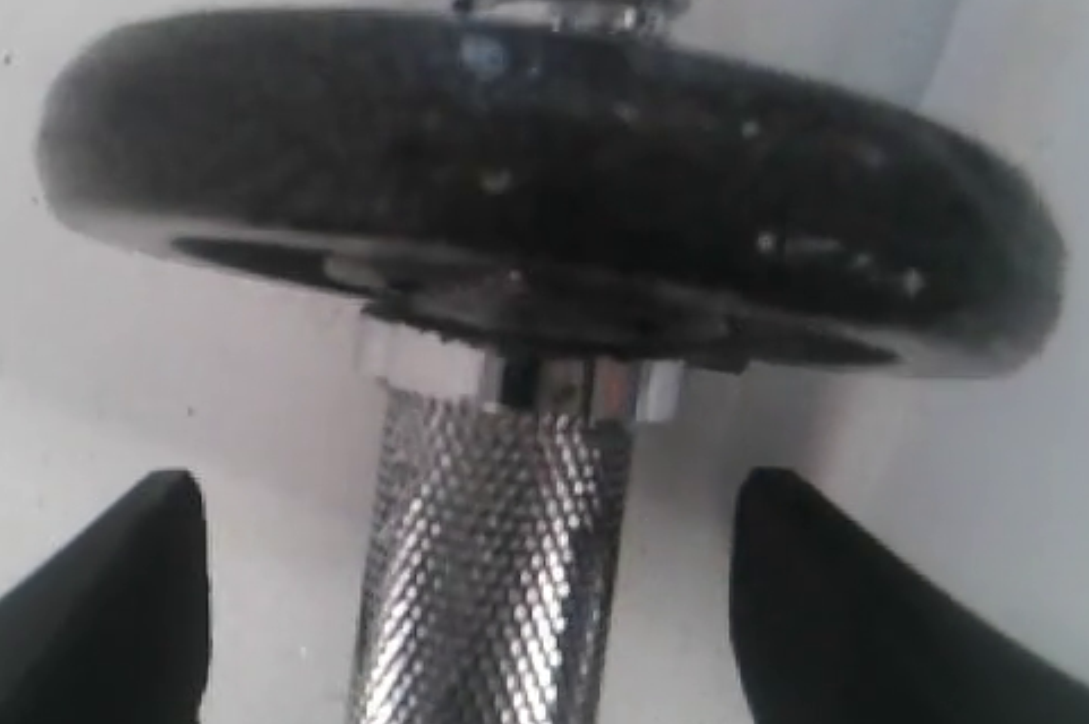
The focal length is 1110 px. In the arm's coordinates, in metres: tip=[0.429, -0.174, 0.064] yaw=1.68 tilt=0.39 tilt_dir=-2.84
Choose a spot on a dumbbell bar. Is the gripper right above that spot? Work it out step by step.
Dumbbell bar: at (483, 668)
Spot straight below the gripper: (470, 549)
Gap right in the picture ~ 0.002 m
Gap up in the picture ~ -0.006 m
Picture right, in the arm's axes = (cos(yaw), sin(yaw)) = (cos(1.68), sin(1.68)) = (-0.109, 0.994)
Picture up, in the arm's axes = (-sin(yaw), cos(yaw)) = (-0.994, -0.109)
Move = gap right * picture right + gap up * picture up = 0.002 * (-0.109, 0.994) + (-0.006) * (-0.994, -0.109) = (0.006, 0.003) m
Target = tip + move = (0.429, -0.174) + (0.006, 0.003) = (0.435, -0.171) m
Length of the move = sqrt(0.006**2 + 0.003**2) = 0.007 m
Lined up (within 0.02 m)? 0.007 < 0.02, so yes
